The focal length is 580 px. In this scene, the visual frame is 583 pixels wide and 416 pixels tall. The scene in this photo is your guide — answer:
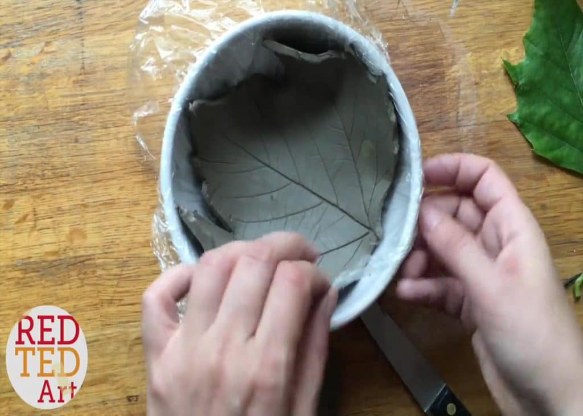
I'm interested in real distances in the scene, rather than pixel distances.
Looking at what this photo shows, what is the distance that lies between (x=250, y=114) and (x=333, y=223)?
112mm

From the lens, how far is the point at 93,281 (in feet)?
1.67

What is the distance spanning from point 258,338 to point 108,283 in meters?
0.25

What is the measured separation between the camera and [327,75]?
45 centimetres

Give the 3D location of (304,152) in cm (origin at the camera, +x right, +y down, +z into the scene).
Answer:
(1, -4, 47)

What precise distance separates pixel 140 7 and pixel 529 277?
0.40m

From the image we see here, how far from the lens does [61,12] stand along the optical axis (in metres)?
0.53

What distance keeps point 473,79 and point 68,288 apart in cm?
41

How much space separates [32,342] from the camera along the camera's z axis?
0.51 meters

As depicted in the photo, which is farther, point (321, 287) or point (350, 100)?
point (350, 100)

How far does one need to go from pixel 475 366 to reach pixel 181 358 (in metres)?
0.29

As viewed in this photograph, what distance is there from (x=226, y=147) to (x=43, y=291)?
21 centimetres

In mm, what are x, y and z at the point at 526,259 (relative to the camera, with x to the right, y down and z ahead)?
(164, 36, 402)

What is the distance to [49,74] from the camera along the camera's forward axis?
53 cm

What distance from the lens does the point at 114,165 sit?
1.69ft

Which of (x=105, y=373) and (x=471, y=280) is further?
(x=105, y=373)

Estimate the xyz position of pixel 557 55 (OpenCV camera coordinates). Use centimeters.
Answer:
(24, -14, 52)

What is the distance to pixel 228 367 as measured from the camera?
300 millimetres

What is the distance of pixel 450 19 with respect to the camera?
0.53m

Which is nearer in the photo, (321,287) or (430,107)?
(321,287)

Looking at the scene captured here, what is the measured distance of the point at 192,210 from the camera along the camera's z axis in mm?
442
